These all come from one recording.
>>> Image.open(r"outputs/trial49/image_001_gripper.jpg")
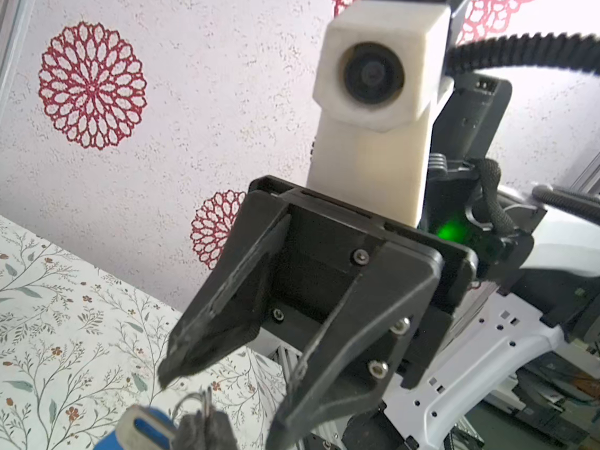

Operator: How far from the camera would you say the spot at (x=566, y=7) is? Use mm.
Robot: 699mm
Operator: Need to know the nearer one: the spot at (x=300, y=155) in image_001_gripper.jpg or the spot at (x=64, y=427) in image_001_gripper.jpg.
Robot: the spot at (x=64, y=427) in image_001_gripper.jpg
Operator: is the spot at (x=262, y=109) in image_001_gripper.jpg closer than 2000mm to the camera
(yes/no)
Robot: yes
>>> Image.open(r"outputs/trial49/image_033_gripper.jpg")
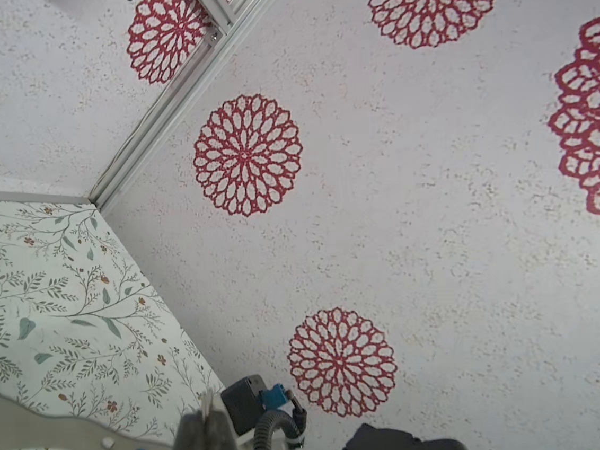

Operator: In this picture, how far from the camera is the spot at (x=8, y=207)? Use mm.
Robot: 436mm
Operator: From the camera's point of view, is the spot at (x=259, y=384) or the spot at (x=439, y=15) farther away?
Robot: the spot at (x=439, y=15)
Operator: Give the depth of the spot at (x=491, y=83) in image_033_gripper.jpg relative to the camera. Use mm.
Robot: 599mm
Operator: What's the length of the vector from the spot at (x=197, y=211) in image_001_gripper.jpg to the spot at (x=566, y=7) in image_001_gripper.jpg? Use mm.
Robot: 674mm
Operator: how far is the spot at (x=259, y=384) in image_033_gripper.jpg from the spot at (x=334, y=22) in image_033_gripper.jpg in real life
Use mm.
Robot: 561mm
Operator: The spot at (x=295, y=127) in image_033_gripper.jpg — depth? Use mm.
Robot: 645mm
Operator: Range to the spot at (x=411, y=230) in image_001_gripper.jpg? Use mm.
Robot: 171mm
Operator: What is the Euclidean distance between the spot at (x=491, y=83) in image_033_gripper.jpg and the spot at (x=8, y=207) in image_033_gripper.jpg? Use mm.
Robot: 722mm
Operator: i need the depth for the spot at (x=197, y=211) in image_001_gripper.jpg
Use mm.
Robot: 689mm
